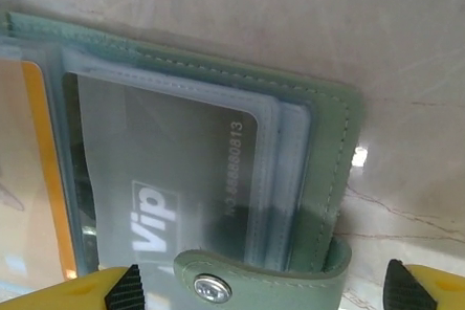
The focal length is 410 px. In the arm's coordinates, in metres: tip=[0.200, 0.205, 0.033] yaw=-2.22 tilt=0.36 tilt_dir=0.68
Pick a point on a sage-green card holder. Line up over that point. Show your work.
Sage-green card holder: pixel (263, 269)
Where the gripper would land: (272, 270)
Offset right in the image ≈ -0.002 m
Offset up in the image ≈ -0.002 m
Image right, in the arm's axes = (cos(yaw), sin(yaw)) = (cos(-2.22), sin(-2.22)) = (-0.605, -0.797)
Image up, in the arm's axes = (-sin(yaw), cos(yaw)) = (0.797, -0.605)
Move = offset right · image right + offset up · image up = -0.002 · (-0.605, -0.797) + (-0.002) · (0.797, -0.605) = (0.000, 0.003) m
Target = tip + move = (0.200, 0.205) + (0.000, 0.003) = (0.200, 0.208) m
Length of the move = √(0.000² + 0.003²) = 0.003 m
Lined up already (within 0.02 m)? 0.003 < 0.02, so yes
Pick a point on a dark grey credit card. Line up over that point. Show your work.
Dark grey credit card: pixel (170, 159)
Where the gripper would land: (272, 270)
Offset right in the image ≈ -0.032 m
Offset up in the image ≈ 0.020 m
Image right, in the arm's axes = (cos(yaw), sin(yaw)) = (cos(-2.22), sin(-2.22)) = (-0.605, -0.797)
Image up, in the arm's axes = (-sin(yaw), cos(yaw)) = (0.797, -0.605)
Move = offset right · image right + offset up · image up = -0.032 · (-0.605, -0.797) + 0.020 · (0.797, -0.605) = (0.035, 0.013) m
Target = tip + move = (0.200, 0.205) + (0.035, 0.013) = (0.235, 0.218) m
Length of the move = √(0.035² + 0.013²) = 0.037 m
Lined up already (within 0.02 m)? 0.037 ≥ 0.02, so no
